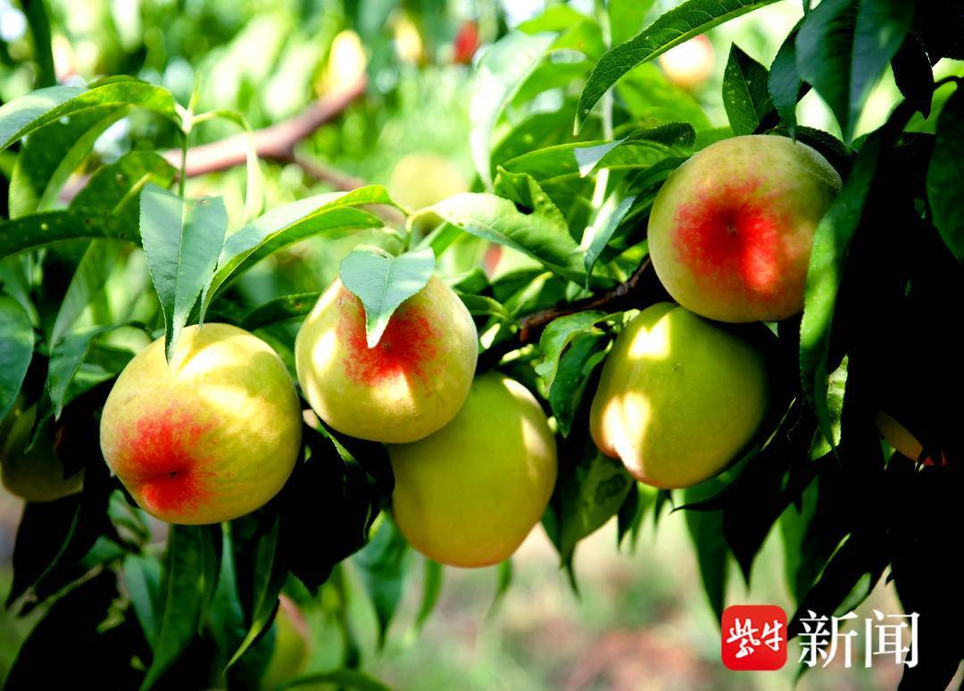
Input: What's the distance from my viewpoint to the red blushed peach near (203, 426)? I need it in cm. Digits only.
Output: 46.0
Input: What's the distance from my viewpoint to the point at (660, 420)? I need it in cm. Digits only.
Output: 47.8
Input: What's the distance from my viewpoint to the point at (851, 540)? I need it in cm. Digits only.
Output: 48.3
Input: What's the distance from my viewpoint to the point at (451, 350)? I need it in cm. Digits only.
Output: 46.3
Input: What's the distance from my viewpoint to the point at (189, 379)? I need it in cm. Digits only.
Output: 46.2
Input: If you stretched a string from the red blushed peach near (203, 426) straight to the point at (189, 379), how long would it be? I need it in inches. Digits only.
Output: 0.7
